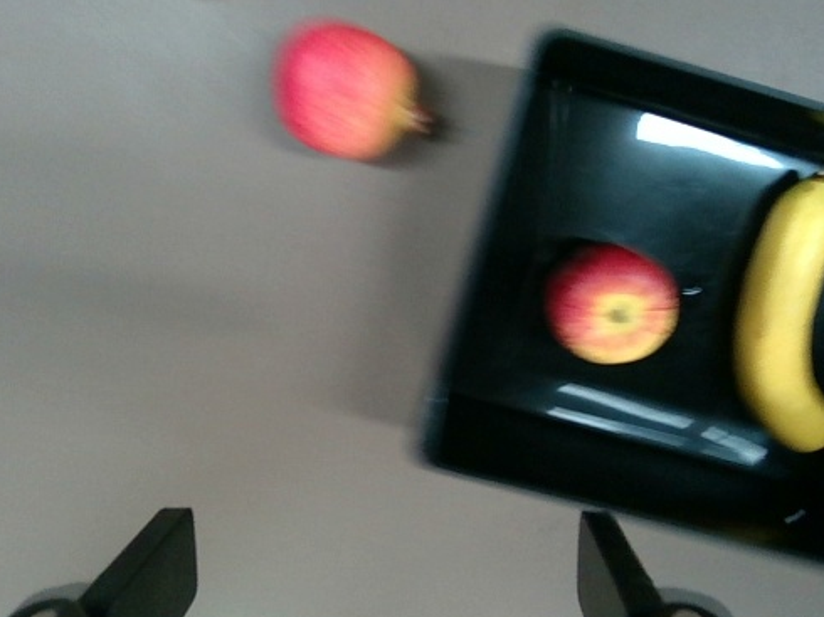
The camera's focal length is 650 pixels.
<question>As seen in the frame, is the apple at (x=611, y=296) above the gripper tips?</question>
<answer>Yes</answer>
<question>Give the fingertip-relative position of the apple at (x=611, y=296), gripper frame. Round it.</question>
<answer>Right 5 in, up 2 in and forward 8 in</answer>
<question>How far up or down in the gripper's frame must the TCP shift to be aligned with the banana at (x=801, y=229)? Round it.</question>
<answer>Up 3 in</answer>
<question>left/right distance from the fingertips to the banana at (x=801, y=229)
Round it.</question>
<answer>Right 9 in</answer>
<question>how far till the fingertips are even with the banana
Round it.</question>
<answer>9 in</answer>
